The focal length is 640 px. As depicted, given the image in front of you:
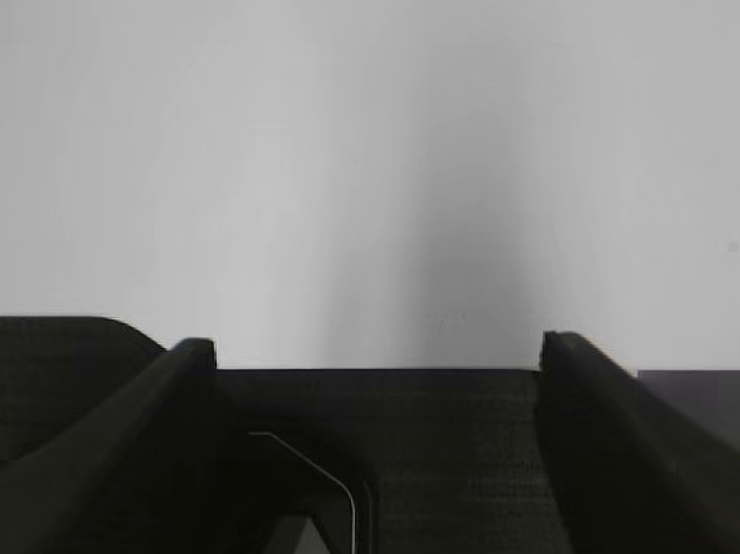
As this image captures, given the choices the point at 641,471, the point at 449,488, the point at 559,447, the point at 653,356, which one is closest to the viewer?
the point at 641,471

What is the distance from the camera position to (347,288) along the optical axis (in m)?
0.302

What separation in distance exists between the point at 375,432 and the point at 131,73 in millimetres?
476

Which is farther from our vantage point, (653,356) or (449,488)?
(449,488)

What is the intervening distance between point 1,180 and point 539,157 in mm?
259

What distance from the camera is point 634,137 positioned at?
0.303 meters

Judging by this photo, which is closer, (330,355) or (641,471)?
(641,471)

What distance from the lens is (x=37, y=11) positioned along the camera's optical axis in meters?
0.322

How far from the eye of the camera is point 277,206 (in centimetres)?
30.7

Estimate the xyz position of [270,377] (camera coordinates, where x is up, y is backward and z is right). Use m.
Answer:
(-0.050, -0.322, -0.049)

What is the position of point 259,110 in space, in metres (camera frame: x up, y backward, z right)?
(0.082, -0.312, -0.054)

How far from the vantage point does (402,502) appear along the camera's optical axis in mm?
725

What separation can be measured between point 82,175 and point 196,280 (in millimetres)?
76

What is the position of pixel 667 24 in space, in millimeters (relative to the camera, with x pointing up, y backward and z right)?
(124, -307, 146)

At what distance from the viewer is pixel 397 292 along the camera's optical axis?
30.1cm

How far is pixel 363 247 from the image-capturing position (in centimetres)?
30.3

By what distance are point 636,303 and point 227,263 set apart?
0.628 ft

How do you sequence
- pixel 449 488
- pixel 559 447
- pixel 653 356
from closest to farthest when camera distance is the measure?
pixel 559 447 → pixel 653 356 → pixel 449 488

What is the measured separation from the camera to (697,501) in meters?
0.070

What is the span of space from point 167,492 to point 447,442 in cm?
62.2

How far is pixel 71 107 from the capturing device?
1.037 ft

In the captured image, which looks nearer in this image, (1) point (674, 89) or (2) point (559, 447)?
(2) point (559, 447)

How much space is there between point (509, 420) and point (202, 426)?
61.8 cm
